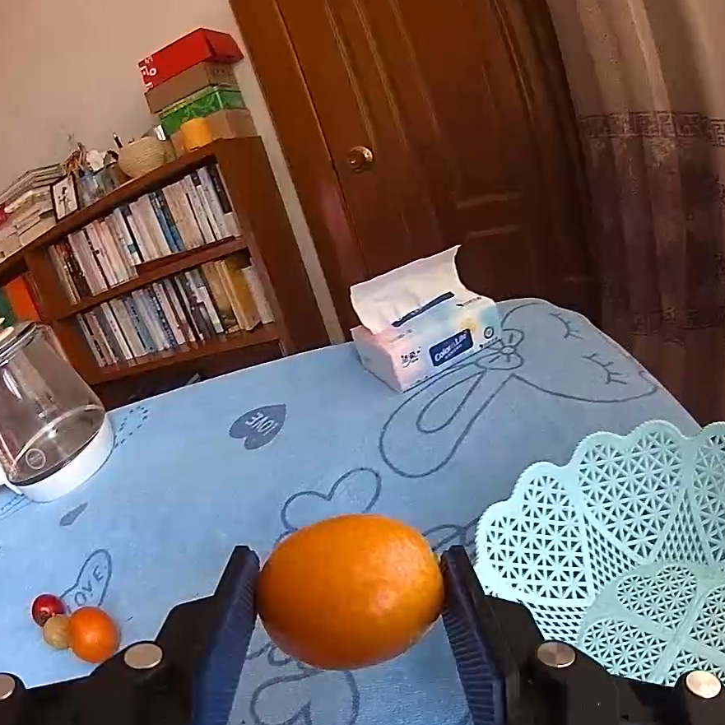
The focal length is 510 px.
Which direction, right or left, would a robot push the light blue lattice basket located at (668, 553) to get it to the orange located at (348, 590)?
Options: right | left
left
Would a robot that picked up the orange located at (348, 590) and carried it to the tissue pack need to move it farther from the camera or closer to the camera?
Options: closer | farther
farther
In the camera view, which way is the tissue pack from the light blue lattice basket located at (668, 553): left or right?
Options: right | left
left
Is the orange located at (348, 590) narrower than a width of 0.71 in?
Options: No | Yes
No
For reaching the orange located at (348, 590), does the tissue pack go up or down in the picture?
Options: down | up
down
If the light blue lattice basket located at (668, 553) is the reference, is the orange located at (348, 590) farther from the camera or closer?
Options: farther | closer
closer
